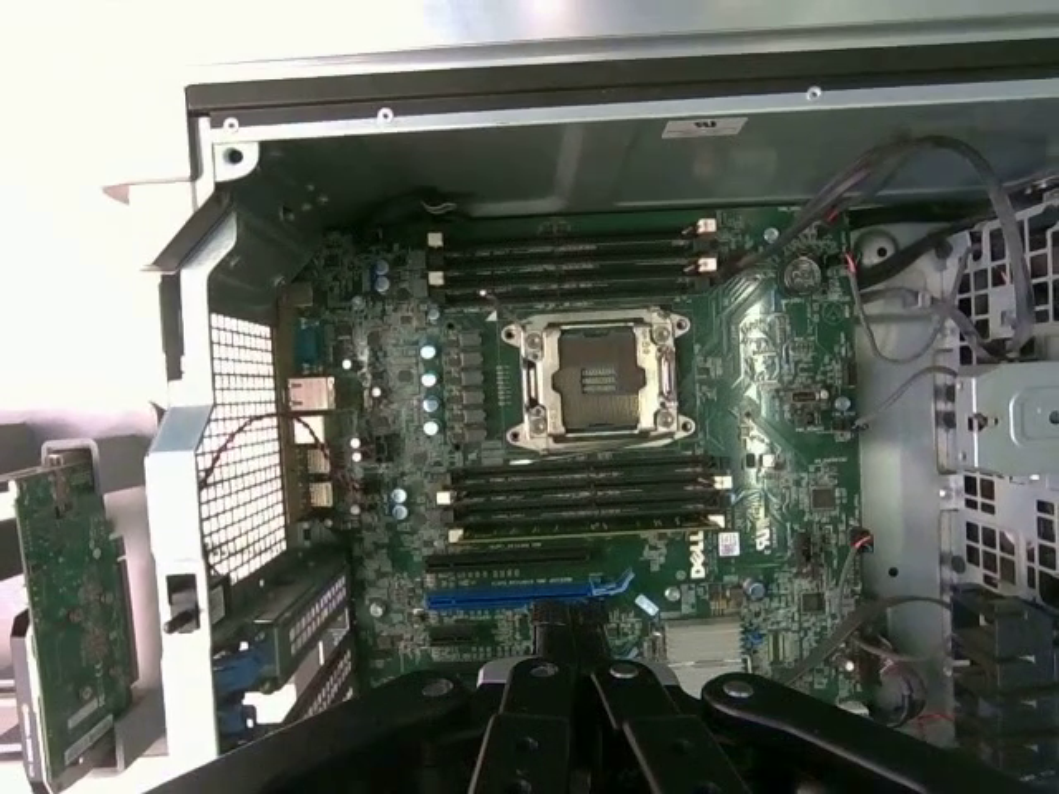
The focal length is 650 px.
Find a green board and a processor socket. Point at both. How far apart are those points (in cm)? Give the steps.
Green board: pixel (83, 677), depth ≈ 32.7 cm
Processor socket: pixel (598, 368), depth ≈ 35.7 cm
Difference across the image ≈ 30.8 cm
Depth difference = 35.7 - 32.7 = 3.0 cm
Total distance = √(difference across the image² + depth difference²) = √(30.8² + 3.0²) = 30.9 cm
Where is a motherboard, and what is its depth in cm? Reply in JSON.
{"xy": [546, 409], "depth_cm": 35.6}
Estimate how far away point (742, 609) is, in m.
0.36
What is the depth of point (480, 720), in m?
0.10
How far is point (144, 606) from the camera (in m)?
0.38
